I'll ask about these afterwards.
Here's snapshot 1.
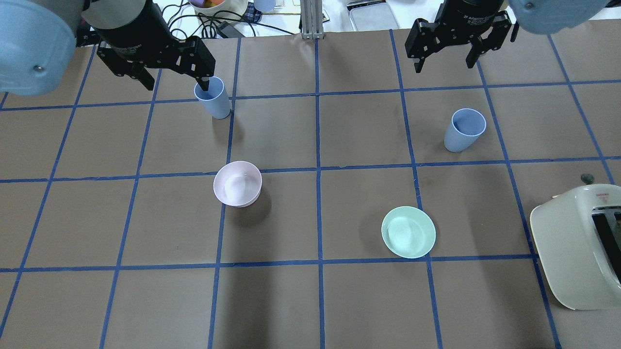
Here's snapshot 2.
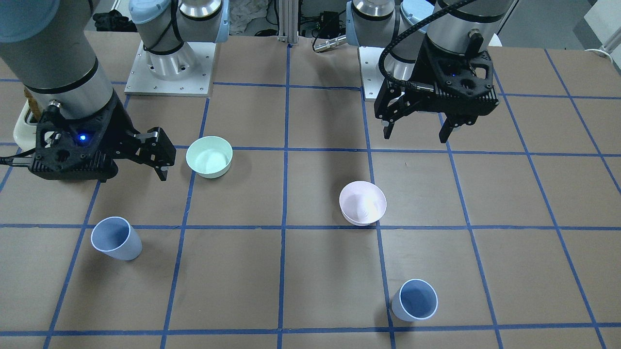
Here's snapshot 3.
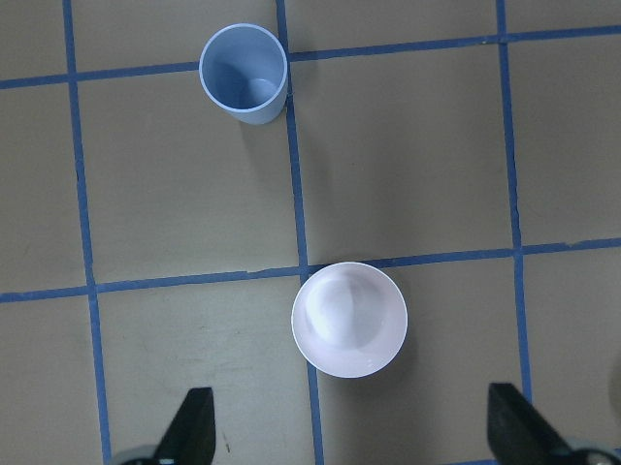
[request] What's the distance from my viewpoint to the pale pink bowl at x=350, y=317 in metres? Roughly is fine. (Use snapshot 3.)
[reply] 0.50m
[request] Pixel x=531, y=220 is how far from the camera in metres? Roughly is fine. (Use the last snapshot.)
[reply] 0.50m
